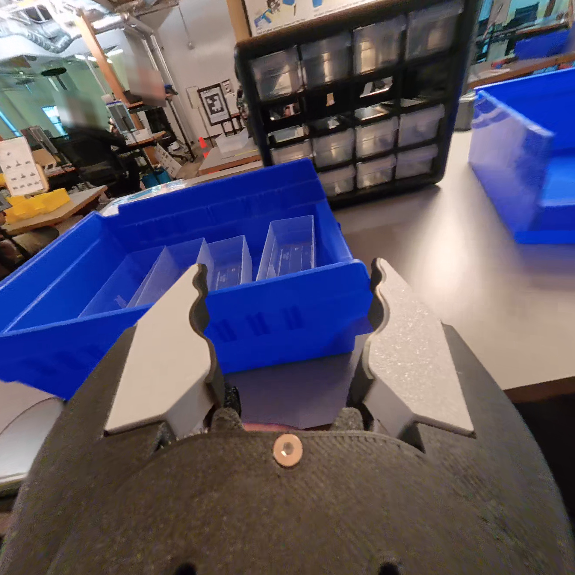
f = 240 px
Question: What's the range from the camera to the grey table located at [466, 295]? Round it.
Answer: 22 centimeters

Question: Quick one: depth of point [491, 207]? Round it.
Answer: 31 centimeters

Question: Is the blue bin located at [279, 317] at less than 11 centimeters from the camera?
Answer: No

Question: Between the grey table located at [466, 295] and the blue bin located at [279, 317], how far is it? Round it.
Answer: 18 centimeters

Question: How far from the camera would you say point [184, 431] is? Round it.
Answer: 7 centimeters

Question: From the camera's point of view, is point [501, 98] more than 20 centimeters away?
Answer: Yes

